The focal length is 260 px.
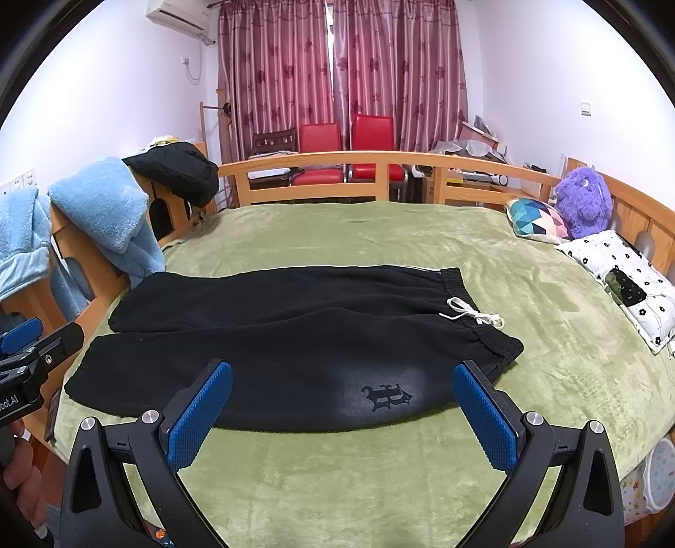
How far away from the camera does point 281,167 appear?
105.5 centimetres

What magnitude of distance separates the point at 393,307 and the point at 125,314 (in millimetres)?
688

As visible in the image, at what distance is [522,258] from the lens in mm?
731

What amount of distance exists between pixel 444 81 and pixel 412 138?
723 mm

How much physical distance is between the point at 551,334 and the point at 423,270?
0.355 meters

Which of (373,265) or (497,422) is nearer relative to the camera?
(497,422)

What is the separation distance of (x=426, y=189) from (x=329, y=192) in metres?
1.001

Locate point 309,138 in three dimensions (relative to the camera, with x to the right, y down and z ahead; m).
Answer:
(-0.294, -1.300, 2.007)

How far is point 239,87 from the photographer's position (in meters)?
1.789

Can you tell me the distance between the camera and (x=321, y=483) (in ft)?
0.852

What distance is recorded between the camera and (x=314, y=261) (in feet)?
2.436

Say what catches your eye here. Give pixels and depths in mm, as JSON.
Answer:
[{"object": "dark logo", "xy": [386, 396], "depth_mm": 361}]

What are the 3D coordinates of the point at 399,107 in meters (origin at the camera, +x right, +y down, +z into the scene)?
(0.520, -1.646, 1.934)

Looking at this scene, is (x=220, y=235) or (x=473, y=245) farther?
(x=220, y=235)

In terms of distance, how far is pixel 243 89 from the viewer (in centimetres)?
180.6

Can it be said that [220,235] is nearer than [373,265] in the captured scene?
No

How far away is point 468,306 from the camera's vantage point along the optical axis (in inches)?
19.45

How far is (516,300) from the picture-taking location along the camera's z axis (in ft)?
1.817
